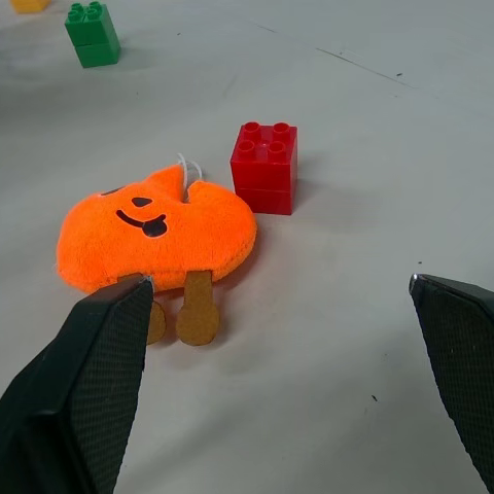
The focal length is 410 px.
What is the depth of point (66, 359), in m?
0.06
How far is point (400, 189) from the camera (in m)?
0.22
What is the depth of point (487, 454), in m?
0.07
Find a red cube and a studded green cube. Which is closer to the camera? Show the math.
Red cube: pixel (263, 160), depth ≈ 20.0 cm
Studded green cube: pixel (90, 26), depth ≈ 32.8 cm
Depths: 20.0 < 32.8
Answer: red cube
